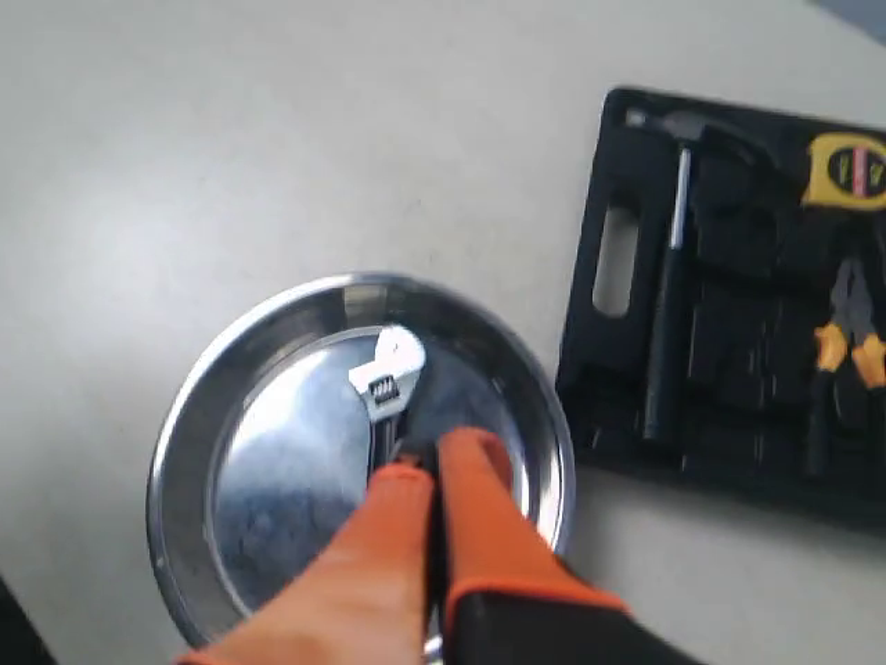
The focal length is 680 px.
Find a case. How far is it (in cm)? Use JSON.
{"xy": [590, 374], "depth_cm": 42.1}
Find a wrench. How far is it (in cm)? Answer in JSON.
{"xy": [386, 385], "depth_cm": 42.4}
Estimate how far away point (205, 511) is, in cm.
40.1
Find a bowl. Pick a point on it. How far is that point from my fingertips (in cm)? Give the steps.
Where the fingertips would meet: at (438, 484), depth ≈ 12.0 cm
Bowl: at (173, 430), depth ≈ 39.5 cm
Ahead = object depth - fingertip depth = 39.5 - 12.0 = 27.5 cm
Right of the fingertips ≈ -15.3 cm
Down from the fingertips ≈ 4.1 cm
Distance = √(ahead² + right² + down²) = √(27.5² + (-15.3)² + 4.1²) = 31.7 cm
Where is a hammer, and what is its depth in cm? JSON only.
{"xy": [670, 276], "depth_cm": 45.0}
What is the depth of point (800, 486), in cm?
39.3
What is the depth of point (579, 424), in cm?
40.9
